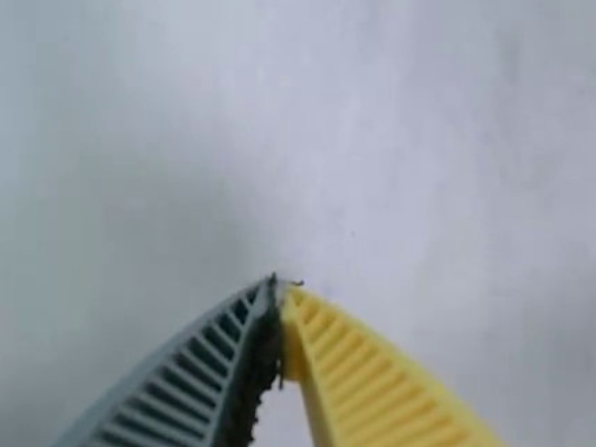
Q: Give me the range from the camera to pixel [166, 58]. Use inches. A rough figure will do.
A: 7
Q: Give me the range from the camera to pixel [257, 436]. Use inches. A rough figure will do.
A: 7
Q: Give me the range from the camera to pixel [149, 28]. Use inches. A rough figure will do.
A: 7
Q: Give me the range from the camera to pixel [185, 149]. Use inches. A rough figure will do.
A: 7
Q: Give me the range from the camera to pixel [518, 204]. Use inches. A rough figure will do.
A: 7
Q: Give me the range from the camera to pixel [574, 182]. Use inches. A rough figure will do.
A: 7
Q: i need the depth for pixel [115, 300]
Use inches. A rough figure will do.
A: 7
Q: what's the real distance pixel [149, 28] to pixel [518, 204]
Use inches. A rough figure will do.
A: 5
